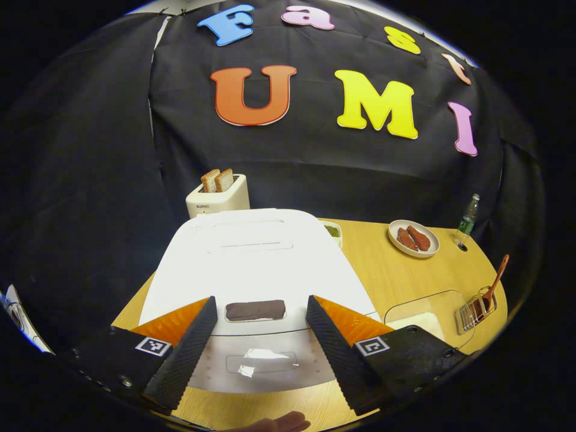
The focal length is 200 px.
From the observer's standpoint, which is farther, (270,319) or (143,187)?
(143,187)

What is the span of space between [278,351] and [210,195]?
16.08 inches

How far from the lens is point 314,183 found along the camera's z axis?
0.704 metres

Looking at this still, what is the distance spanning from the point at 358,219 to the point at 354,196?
0.121 m

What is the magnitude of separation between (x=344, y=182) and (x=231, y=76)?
63.5 cm

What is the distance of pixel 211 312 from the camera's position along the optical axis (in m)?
0.115

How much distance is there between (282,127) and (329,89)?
0.251 meters

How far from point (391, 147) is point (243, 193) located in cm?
58.3

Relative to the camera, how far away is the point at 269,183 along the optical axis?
705 millimetres

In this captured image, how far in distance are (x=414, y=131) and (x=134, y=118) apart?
42.53 inches

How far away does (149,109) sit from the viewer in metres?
0.491

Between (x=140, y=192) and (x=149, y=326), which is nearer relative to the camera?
(x=149, y=326)

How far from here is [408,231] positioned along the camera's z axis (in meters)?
0.572

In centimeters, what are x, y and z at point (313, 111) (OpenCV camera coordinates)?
(10.0, -41.8, 57.9)

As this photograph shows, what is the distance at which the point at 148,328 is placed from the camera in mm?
68

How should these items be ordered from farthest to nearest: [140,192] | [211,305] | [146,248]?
[146,248] → [140,192] → [211,305]

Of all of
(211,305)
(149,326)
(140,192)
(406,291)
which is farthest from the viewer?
(140,192)

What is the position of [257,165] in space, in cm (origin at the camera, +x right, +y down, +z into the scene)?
(-11.0, -21.1, 67.1)

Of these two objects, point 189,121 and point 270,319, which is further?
point 189,121

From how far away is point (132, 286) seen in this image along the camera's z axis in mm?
579

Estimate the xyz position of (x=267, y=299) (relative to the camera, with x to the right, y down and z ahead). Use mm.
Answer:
(-17, 84, 155)

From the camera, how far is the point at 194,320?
3.63 inches

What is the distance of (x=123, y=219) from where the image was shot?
52.1cm
